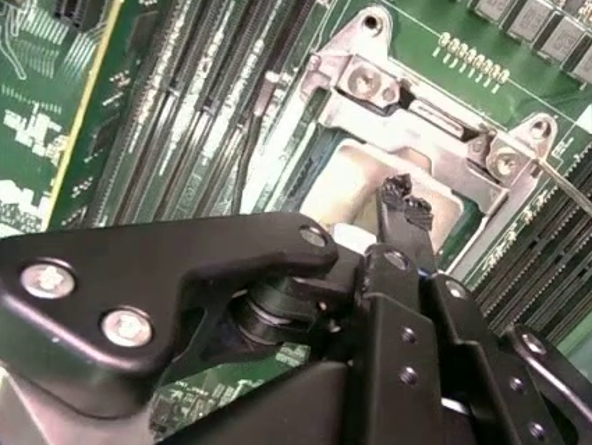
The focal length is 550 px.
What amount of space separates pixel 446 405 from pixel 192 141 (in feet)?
0.344

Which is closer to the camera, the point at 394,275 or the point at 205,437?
the point at 205,437

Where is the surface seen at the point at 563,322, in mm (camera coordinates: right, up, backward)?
(92, -34, -179)

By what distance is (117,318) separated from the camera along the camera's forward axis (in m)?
0.072

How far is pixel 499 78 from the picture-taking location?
0.485 ft

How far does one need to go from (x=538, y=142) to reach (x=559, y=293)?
0.176ft

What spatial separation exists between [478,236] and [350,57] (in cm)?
6.7

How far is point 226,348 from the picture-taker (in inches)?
4.18

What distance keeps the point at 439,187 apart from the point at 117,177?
0.311 feet

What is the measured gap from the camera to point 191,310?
0.095 metres

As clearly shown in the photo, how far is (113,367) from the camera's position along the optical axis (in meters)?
0.066

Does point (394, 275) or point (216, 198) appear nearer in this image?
point (394, 275)

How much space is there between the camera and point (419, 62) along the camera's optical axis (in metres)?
0.149

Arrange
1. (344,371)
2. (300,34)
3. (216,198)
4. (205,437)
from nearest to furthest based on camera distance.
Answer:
(205,437)
(344,371)
(300,34)
(216,198)

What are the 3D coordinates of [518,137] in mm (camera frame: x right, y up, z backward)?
(64, 24, -153)

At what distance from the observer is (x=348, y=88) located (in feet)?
0.486

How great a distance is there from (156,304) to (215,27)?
0.308ft

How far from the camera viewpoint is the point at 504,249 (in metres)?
0.170

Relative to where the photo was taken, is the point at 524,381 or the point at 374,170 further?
the point at 374,170

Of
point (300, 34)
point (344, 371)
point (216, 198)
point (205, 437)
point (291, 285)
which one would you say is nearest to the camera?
point (205, 437)

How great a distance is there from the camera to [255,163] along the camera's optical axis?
165mm

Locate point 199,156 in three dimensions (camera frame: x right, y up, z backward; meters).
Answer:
(-0.028, 0.019, -0.165)
